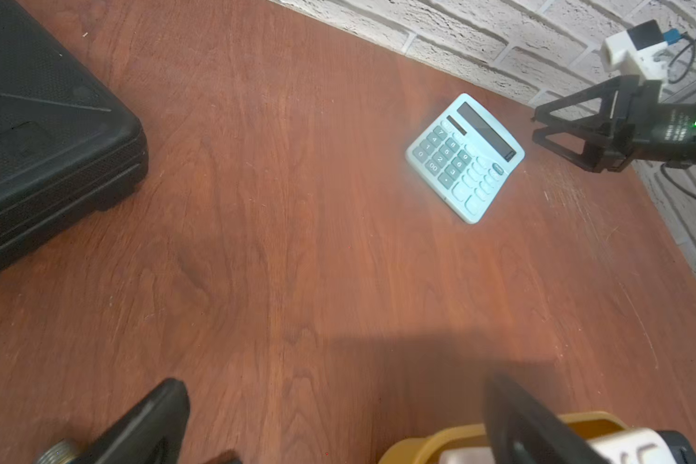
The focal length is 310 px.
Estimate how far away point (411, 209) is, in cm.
35.8
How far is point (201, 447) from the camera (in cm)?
19.5
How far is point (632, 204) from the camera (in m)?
0.594
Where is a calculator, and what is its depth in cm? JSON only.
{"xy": [467, 154], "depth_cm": 40.8}
